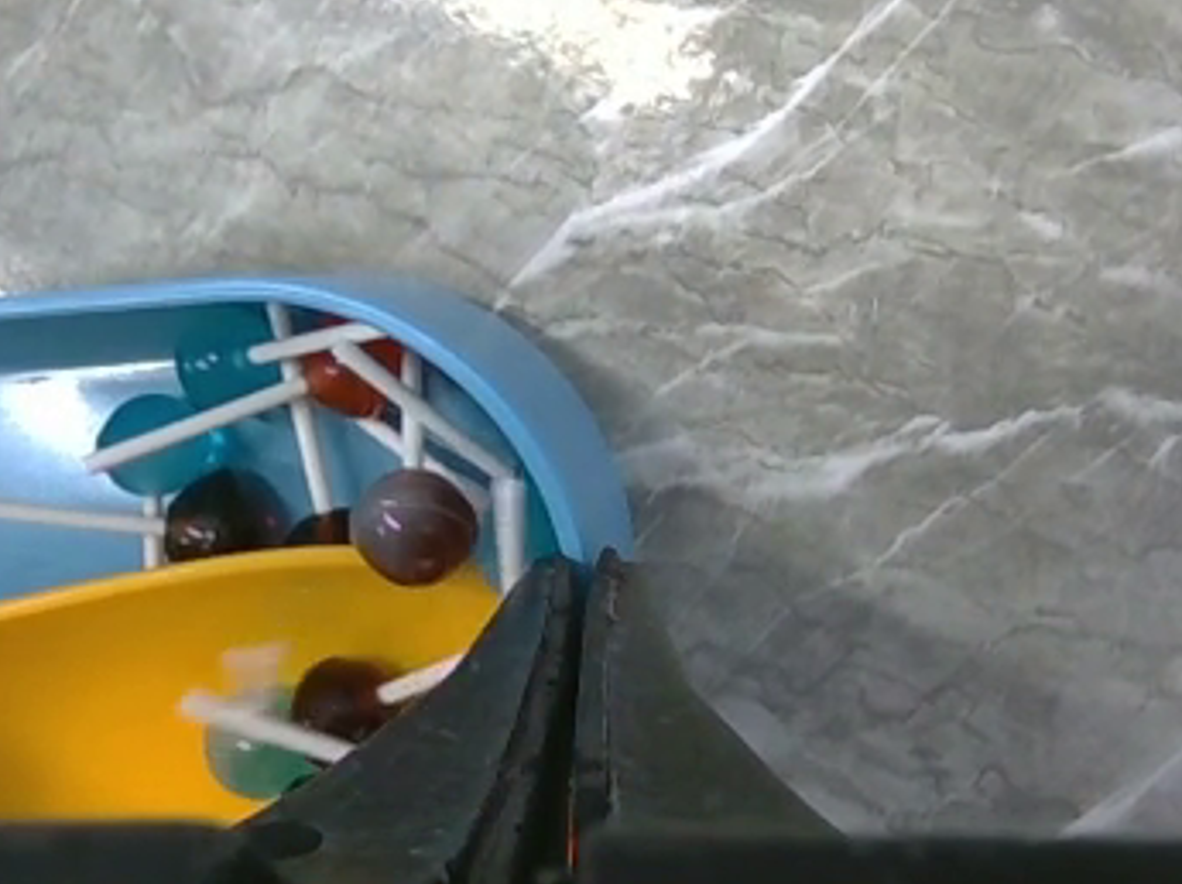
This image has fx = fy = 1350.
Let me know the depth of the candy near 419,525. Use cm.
~16.6 cm.
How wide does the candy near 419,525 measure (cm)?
~1.5 cm.
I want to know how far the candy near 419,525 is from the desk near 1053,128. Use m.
~0.094 m.
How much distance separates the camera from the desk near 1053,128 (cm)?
~17.1 cm.
